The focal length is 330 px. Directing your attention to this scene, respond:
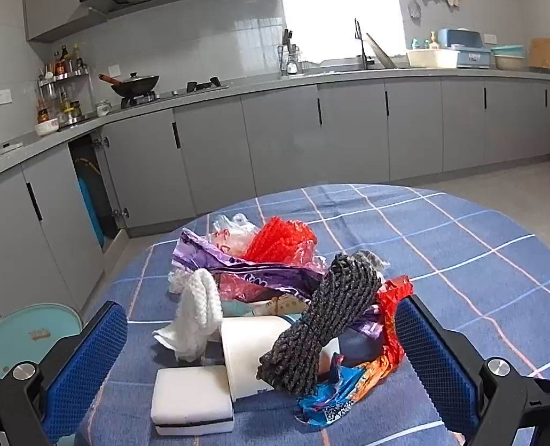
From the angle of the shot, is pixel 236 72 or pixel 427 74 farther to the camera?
pixel 236 72

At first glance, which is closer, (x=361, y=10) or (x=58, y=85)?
(x=58, y=85)

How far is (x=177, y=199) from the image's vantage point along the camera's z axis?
190.0 centimetres

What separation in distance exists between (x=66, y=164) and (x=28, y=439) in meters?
1.514

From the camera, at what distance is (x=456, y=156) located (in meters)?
2.030

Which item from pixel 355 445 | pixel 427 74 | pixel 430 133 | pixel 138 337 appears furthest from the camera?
pixel 430 133

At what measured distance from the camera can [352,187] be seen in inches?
24.01

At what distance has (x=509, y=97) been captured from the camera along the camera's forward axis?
1894mm

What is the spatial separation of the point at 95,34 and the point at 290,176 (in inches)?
69.89

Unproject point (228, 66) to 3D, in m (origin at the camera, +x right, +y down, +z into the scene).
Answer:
(-0.317, -1.099, 2.126)

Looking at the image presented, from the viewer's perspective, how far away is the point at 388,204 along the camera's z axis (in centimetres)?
53.1

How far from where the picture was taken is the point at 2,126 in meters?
1.345

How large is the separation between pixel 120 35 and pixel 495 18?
3.256m

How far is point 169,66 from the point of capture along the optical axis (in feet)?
6.746

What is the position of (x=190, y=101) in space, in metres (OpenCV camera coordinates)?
(-0.453, -0.662, 1.667)

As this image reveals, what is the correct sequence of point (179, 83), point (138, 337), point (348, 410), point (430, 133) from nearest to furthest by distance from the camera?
1. point (348, 410)
2. point (138, 337)
3. point (430, 133)
4. point (179, 83)

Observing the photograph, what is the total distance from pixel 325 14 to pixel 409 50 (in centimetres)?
73.2

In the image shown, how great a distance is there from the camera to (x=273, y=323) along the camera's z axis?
244 millimetres

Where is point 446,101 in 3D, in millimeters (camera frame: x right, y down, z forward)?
(1143, -786, 1858)

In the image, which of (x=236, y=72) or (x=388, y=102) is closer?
(x=388, y=102)

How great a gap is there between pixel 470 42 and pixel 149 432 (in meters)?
2.945

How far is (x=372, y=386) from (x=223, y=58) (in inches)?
90.83

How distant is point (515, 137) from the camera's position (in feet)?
6.651
